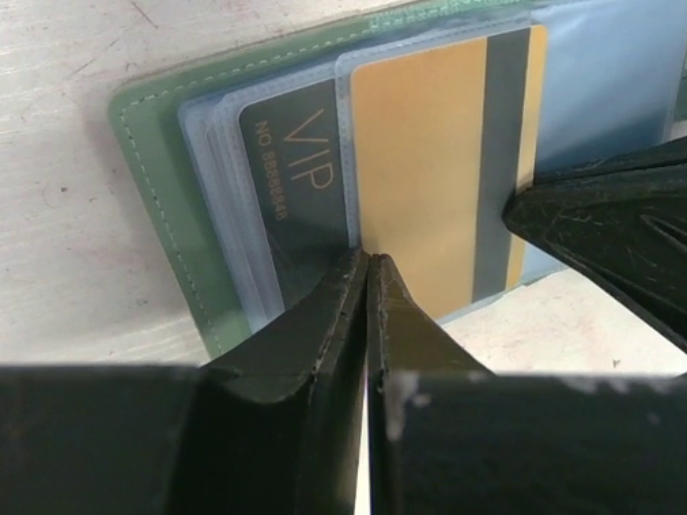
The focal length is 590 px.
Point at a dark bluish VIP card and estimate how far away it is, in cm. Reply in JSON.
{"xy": [287, 124], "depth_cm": 12.8}
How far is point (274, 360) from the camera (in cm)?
7.9
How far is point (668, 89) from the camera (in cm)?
17.8
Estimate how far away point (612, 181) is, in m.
0.156
